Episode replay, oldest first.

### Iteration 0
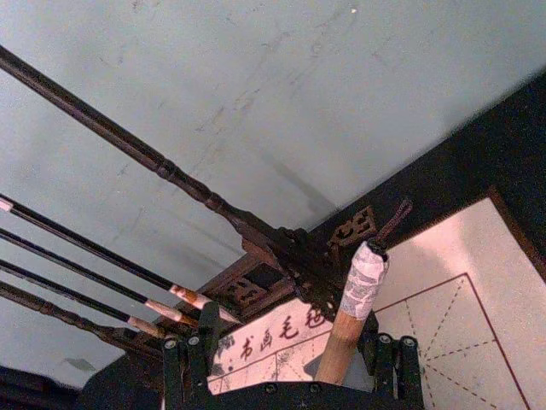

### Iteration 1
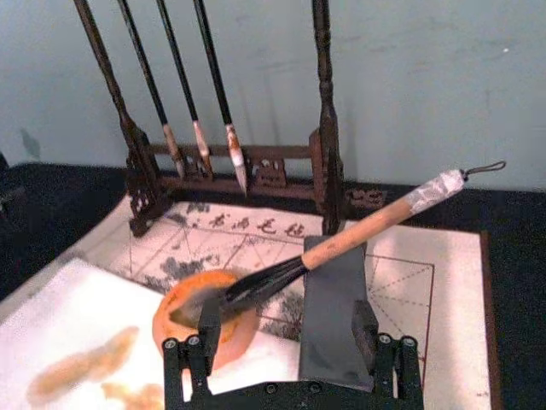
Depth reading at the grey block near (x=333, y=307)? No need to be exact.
22 centimetres
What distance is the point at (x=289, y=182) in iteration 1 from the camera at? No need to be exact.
49 centimetres
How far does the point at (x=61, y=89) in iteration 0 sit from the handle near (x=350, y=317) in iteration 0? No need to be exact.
21 centimetres
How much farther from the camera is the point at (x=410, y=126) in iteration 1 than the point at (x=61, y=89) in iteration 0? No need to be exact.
20 centimetres
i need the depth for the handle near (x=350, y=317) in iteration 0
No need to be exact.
16 centimetres
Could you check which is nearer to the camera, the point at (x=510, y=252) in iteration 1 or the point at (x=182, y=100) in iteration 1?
the point at (x=510, y=252) in iteration 1
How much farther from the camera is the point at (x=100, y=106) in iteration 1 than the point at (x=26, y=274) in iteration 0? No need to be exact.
30 centimetres
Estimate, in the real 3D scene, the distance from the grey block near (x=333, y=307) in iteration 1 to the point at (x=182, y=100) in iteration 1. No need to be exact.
41 centimetres
